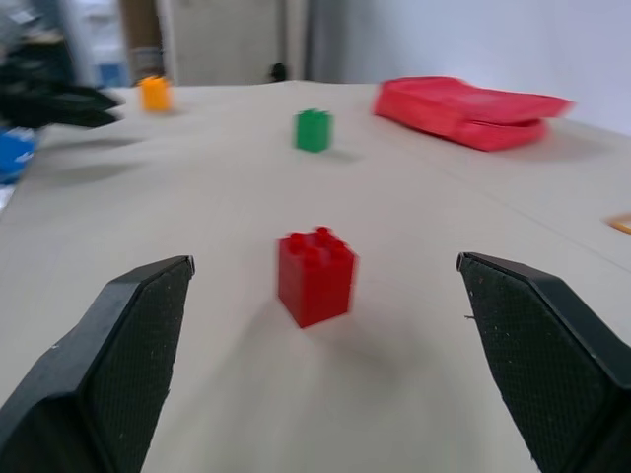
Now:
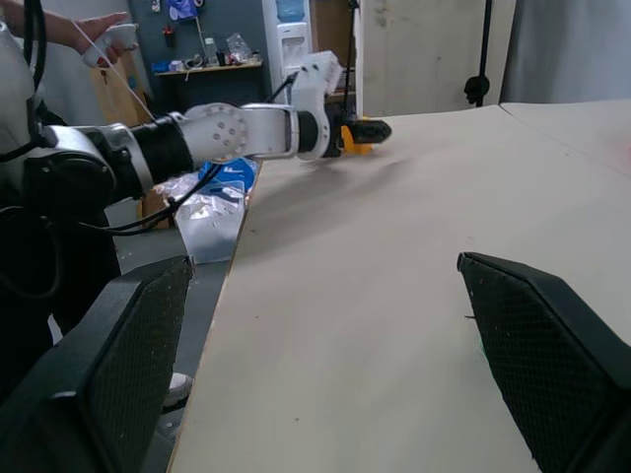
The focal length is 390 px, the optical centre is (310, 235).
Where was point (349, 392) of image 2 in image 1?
[129, 254]
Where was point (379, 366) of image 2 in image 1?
[156, 237]
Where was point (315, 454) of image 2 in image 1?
[96, 290]
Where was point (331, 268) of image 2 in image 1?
[122, 186]
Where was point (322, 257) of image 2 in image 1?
[115, 180]
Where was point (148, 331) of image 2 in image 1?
on the gripper
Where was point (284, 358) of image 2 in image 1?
[72, 243]
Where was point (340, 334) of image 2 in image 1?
[126, 224]
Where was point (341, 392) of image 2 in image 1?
[123, 255]
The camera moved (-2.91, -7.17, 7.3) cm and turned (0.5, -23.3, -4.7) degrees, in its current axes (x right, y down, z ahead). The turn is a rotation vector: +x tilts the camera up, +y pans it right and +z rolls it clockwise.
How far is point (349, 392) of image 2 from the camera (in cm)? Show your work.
Same point in image 1: (129, 254)
Lens distortion: small
Corrected for the turn = (129, 254) rotated by (-0.5, 23.3, 4.7) degrees = (298, 248)
Shift in y = 248 - 392 = -144 px
Pixels from centre = 248 - 235 = 13 px
Depth = (focal length × move down - pixels from centre × move ahead) / shift = (390 × (-7.17) - 13 × 7.3) / (-144) = (-2796.3 - 94.9) / (-144) = -2891.2 / (-144) = 20.1 cm
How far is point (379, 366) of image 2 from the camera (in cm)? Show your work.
Same point in image 1: (156, 237)
Lens distortion: small
Corrected for the turn = (156, 237) rotated by (-0.5, 23.3, 4.7) degrees = (322, 235)
Shift in y = 235 - 366 = -131 px
Pixels from centre = 235 - 235 = 0 px
Depth = (focal length × move down - pixels from centre × move ahead) / shift = (390 × (-7.17) - 0 × 7.3) / (-131) = (-2796.3 - 0) / (-131) = -2796.3 / (-131) = 21.3 cm
